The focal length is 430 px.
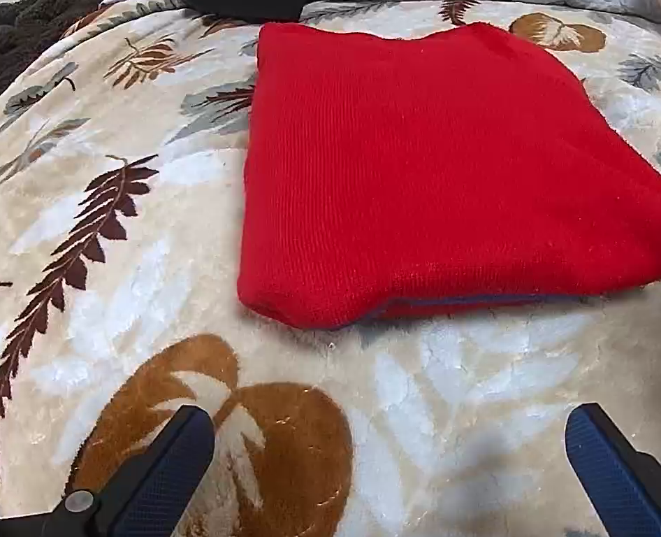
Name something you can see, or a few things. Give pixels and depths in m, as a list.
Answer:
- leaf-print blanket (481, 387): 0.150 m
- folded red sweater (446, 163): 0.157 m

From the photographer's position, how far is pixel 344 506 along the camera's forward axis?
0.13 metres

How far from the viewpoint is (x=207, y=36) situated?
1.546 feet

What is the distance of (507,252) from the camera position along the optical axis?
0.14 meters

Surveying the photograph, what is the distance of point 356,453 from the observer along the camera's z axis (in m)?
0.14

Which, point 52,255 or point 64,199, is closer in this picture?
point 52,255

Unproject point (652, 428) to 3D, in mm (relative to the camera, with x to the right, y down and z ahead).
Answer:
(125, 63, 126)

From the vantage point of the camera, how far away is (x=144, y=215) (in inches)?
9.49

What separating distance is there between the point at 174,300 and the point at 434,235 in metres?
0.12

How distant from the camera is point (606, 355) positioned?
0.487 ft

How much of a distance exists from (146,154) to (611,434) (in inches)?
12.41

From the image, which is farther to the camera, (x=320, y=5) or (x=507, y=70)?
(x=320, y=5)

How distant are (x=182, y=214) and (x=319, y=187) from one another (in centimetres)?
11.0

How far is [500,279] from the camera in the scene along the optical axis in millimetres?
135

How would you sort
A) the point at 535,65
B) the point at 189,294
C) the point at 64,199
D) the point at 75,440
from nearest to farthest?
the point at 75,440, the point at 189,294, the point at 535,65, the point at 64,199

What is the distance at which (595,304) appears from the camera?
0.536 ft

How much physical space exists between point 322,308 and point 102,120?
32.6 centimetres

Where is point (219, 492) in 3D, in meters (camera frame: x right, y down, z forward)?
(-0.042, 0.079, 0.137)
